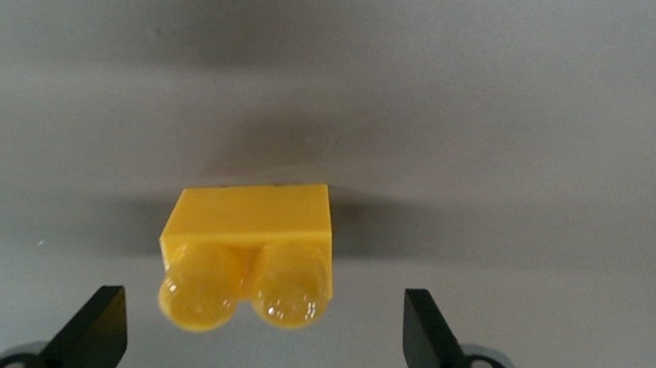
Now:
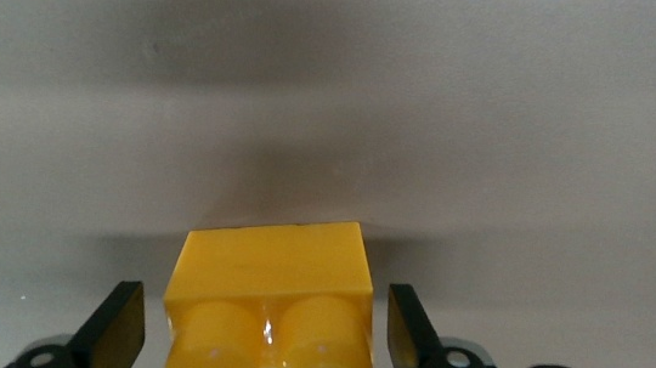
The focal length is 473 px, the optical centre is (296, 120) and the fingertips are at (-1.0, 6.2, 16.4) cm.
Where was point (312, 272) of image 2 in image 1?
[284, 222]
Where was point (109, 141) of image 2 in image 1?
[116, 110]
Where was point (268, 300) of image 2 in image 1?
[246, 243]
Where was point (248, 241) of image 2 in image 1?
[232, 197]
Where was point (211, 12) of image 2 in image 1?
[206, 3]
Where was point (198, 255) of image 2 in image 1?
[190, 207]
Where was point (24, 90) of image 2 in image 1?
[45, 65]
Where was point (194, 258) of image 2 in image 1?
[187, 209]
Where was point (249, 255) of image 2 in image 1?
[233, 208]
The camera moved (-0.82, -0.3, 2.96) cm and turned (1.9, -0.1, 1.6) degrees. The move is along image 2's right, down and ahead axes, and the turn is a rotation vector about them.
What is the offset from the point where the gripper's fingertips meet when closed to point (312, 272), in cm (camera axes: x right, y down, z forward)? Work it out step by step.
In image 1: (284, 222)
Lens distortion: small
Without the rotation = (284, 222) rotated by (-1.9, 0.1, -1.6) degrees = (288, 239)
Parallax in y = 239 - 272 = -33 px
Pixels from centre = 239 - 120 = 119 px
Depth = (focal length * move down - pixels from centre * move ahead) / parallax = (473 * (-0.3) - 119 * 2.96) / (-33) = (-141.9 - 352.24) / (-33) = -494.14 / (-33) = 15.0 cm
Right of the camera = (x - centre x) * depth / focal length = (312 - 296) * 15.0 / 473 = 0.5 cm
Down from the camera = (y - centre y) * depth / focal length = (272 - 120) * 15.0 / 473 = 4.8 cm
Offset = (right, down, depth) - fingertips = (0.5, 4.8, 15.0) - (-1.0, 6.2, 16.4) = (1.5, -1.4, -1.4) cm
Between the fingers? maybe
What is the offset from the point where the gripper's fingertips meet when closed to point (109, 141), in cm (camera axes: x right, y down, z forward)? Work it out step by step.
In image 1: (116, 110)
Lens distortion: small, but there's too little parallax to triangulate reliably
Depth by eye ~ 16.0 cm
Right of the camera = (x - centre x) * depth / focal length = (109 - 296) * 16.0 / 473 = -6.3 cm
Down from the camera = (y - centre y) * depth / focal length = (141 - 120) * 16.0 / 473 = 0.7 cm
Offset = (right, down, depth) - fingertips = (-6.3, 0.7, 16.0) - (-1.0, 6.2, 16.4) = (-5.3, -5.5, -0.4) cm
Between the fingers? no
